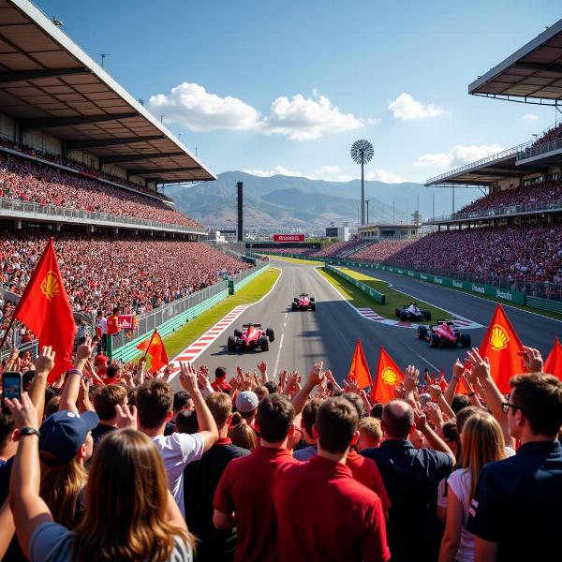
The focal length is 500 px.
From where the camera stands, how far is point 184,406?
598 centimetres

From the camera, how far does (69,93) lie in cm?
3262

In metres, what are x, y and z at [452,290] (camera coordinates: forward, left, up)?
(44.03, -15.29, -0.87)

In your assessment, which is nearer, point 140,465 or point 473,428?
point 140,465

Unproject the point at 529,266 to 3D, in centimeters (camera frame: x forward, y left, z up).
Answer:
(3634, -1826, 107)

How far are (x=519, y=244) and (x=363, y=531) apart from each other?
144ft

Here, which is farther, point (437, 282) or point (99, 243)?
point (437, 282)

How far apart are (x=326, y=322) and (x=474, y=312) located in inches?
392

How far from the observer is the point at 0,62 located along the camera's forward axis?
2717cm

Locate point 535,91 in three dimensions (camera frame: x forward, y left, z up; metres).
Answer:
(44.22, -22.71, 16.94)

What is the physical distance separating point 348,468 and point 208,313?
30.0 meters

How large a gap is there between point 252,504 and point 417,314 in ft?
86.2

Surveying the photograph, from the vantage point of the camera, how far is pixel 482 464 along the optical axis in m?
3.12

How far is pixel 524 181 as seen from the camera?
57312mm

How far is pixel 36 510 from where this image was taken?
85.0 inches

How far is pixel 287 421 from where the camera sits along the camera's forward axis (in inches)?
126

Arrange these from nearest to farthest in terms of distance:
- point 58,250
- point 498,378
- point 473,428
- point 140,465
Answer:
point 140,465, point 473,428, point 498,378, point 58,250

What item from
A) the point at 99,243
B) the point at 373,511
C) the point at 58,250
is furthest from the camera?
the point at 99,243

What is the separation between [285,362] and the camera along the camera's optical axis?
1952cm

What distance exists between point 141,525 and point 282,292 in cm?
4311

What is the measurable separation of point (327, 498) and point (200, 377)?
2578mm

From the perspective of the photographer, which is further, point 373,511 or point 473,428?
point 473,428

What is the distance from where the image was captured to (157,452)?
6.78ft
